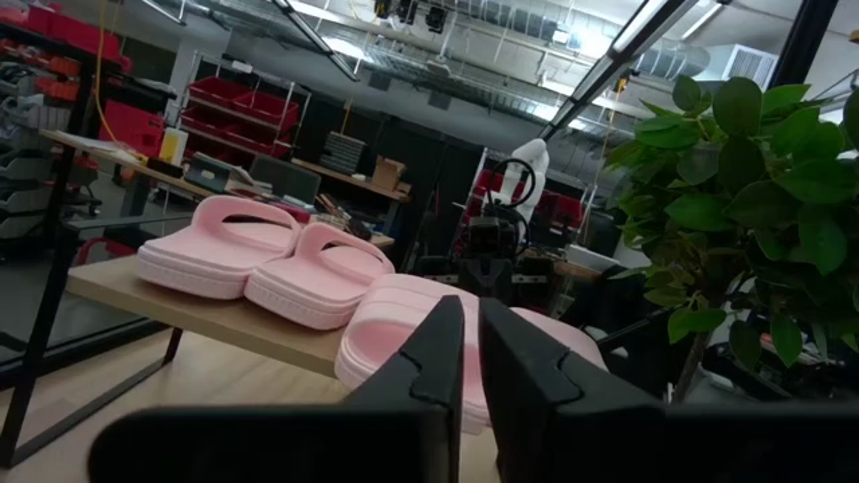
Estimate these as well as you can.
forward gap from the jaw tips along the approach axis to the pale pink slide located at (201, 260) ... 0.197 m.
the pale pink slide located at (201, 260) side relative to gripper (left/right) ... Left.
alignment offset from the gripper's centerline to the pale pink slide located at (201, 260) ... Left 0.180 m; down 0.063 m.
